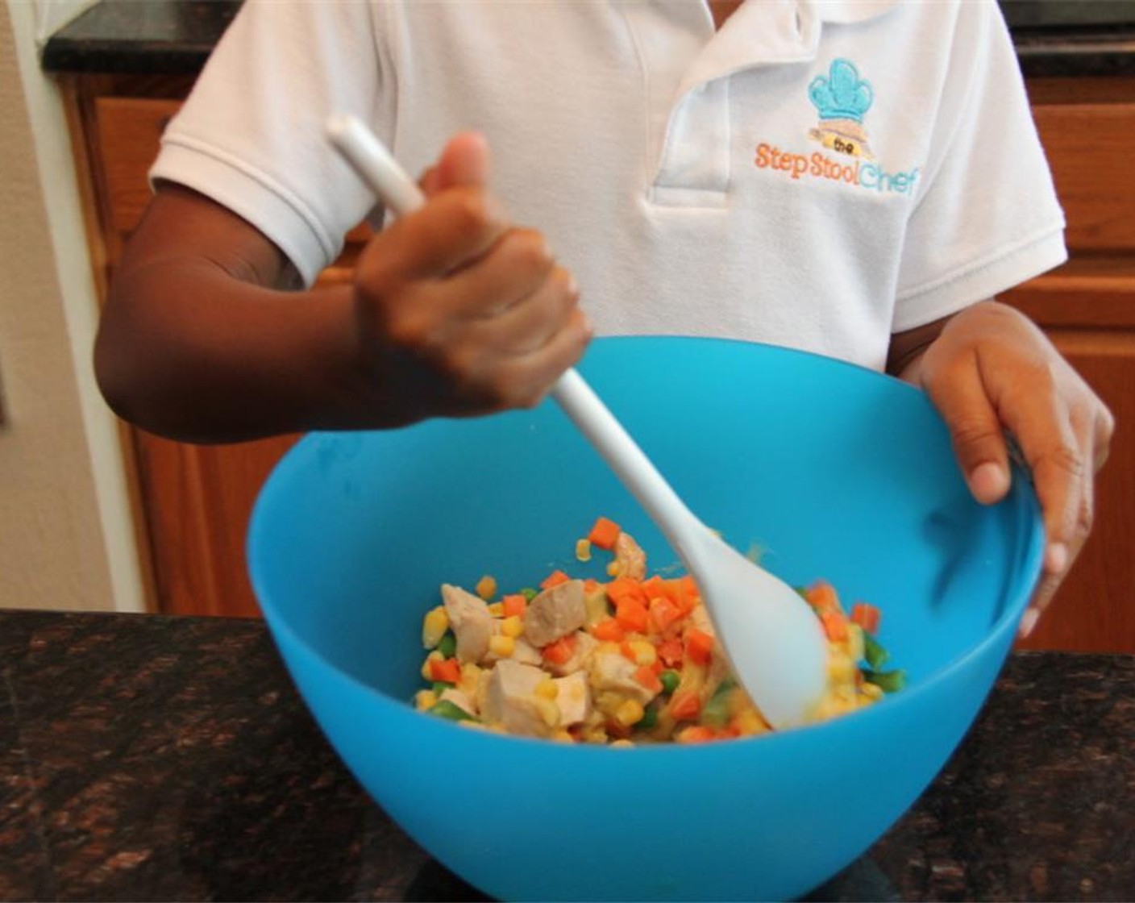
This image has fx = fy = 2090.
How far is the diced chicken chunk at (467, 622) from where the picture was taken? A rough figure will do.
The diced chicken chunk at (467, 622) sits about 81 cm away.
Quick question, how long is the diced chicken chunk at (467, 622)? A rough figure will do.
My estimate is 3 cm.
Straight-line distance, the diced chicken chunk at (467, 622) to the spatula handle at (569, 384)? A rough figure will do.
15 cm
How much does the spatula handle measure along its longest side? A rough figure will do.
Maybe 19 cm.
